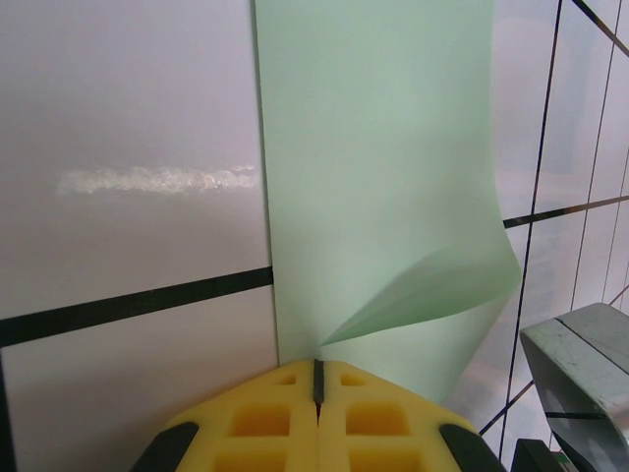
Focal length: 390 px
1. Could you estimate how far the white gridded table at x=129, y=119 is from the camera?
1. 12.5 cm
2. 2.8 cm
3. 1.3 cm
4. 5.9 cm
4
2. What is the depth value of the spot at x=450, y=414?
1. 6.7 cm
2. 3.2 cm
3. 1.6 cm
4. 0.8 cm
1
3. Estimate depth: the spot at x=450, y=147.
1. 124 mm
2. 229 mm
1
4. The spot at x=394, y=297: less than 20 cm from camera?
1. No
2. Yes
2
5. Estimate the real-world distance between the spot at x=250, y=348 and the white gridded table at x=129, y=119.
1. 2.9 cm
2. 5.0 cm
2
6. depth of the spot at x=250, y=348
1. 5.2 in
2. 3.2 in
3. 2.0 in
2
